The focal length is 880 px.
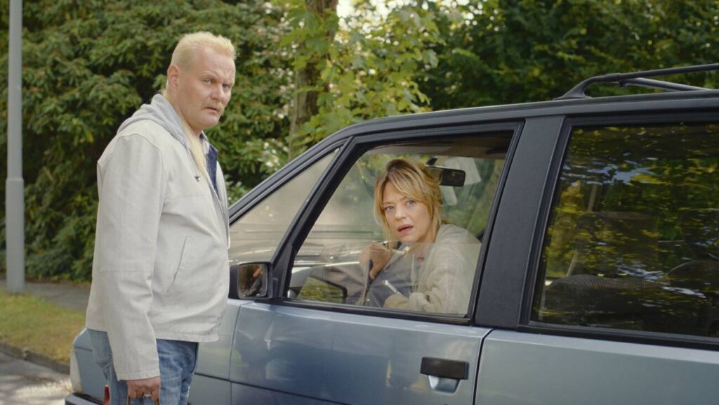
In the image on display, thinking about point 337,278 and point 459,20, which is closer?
point 337,278

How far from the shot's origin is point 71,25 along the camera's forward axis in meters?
14.1

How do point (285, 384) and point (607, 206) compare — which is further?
point (285, 384)

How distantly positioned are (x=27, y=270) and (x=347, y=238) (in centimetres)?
1369

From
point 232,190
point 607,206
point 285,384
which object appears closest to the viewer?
point 607,206

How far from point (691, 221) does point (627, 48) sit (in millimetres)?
9605

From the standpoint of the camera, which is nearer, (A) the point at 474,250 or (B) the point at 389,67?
(A) the point at 474,250

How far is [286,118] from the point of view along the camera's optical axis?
42.8 ft

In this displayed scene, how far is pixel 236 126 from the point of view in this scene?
12.6 m

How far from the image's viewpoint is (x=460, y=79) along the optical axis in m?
12.4

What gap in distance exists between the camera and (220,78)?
274 centimetres

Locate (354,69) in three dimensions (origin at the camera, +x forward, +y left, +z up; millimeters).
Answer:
(7594, 46, 1145)

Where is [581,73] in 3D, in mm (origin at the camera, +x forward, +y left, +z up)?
(11312, -2855, 1661)

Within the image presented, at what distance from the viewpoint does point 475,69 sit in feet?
39.1

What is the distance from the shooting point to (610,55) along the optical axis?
1124 cm

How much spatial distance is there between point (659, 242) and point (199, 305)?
130 cm

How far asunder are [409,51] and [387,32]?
39 centimetres

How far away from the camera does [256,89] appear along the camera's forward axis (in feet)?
41.9

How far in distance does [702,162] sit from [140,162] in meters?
1.49

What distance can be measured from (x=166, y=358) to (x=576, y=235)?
1217mm

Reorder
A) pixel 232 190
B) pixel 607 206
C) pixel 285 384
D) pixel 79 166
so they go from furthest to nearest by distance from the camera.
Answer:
pixel 79 166
pixel 232 190
pixel 285 384
pixel 607 206

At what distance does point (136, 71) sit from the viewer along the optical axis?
45.6 ft

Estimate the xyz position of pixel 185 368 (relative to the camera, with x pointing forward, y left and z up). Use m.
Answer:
(2.68, 0.53, -0.51)
